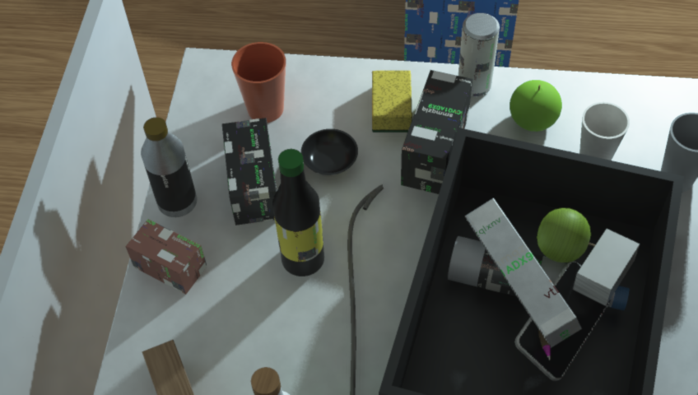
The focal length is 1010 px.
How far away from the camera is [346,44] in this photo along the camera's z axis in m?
2.83

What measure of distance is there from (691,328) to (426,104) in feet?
1.54

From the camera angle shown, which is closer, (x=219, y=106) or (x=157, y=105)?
(x=219, y=106)

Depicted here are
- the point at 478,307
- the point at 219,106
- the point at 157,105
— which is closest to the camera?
the point at 478,307

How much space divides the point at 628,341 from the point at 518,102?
381mm

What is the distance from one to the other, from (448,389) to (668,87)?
616 millimetres

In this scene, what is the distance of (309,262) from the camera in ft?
4.46

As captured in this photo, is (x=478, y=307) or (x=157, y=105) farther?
(x=157, y=105)

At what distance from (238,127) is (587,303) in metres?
0.54

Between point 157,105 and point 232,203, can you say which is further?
point 157,105

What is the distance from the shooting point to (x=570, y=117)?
1527 millimetres

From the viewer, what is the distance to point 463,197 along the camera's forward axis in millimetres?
1446

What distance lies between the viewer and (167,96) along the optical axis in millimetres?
2745

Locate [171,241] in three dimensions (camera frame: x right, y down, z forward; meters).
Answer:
(-0.238, 0.059, 1.354)

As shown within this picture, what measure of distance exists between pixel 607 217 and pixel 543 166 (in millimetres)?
132

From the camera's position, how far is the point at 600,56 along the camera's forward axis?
9.135ft

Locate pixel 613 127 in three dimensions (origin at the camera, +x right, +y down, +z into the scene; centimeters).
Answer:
(38.0, -10.1, 145.0)

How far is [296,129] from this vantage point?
1528 mm

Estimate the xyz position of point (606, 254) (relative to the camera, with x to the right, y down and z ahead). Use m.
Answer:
(0.323, 0.072, 1.269)

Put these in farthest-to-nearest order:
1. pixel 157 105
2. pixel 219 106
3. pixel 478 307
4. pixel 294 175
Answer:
pixel 157 105
pixel 219 106
pixel 478 307
pixel 294 175

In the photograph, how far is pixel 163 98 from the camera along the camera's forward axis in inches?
107.97

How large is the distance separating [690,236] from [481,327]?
1.085ft

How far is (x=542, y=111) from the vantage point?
57.48 inches
